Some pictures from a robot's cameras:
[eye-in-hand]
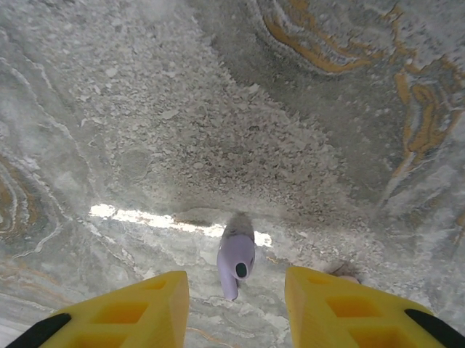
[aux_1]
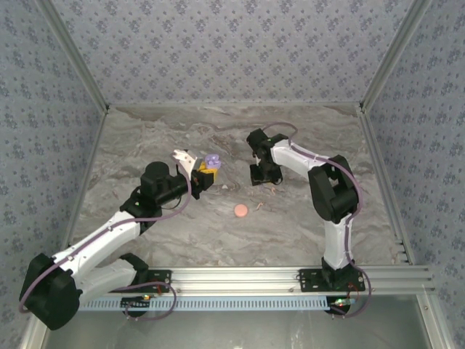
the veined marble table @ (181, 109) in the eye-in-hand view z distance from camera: 0.096m
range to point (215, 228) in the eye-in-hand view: 0.112m
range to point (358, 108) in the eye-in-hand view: 0.093m
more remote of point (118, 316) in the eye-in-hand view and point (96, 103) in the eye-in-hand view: point (96, 103) in the eye-in-hand view
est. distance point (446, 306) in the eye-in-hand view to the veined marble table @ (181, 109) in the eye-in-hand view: 0.135m
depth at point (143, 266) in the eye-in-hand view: 0.121m
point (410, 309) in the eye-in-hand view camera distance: 0.062m
